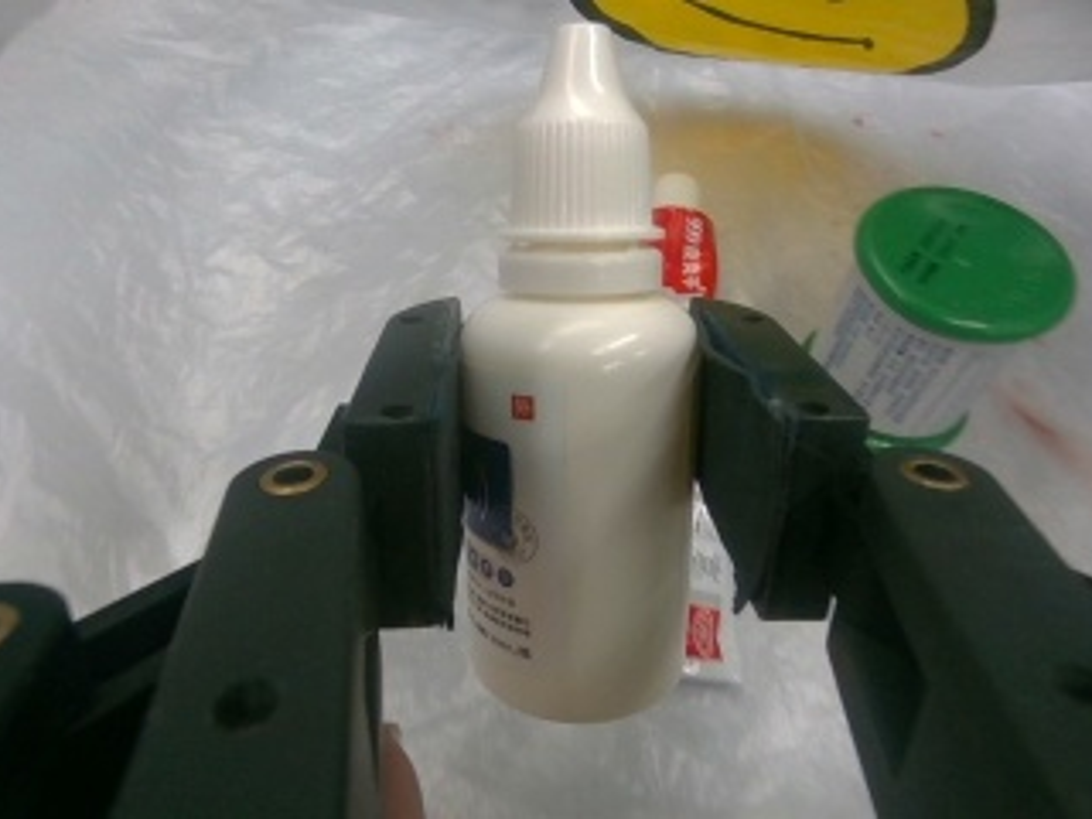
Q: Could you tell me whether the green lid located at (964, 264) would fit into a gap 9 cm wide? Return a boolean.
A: true
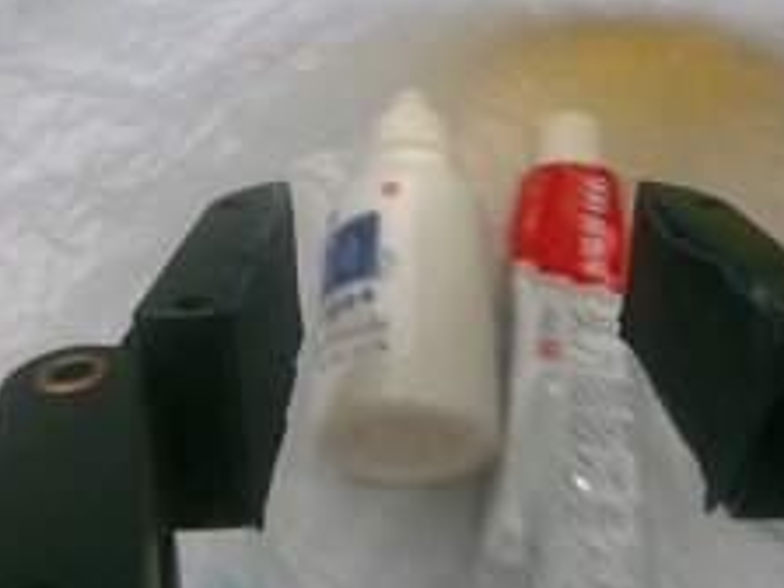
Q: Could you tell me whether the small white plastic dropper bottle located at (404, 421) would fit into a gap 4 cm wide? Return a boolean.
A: true
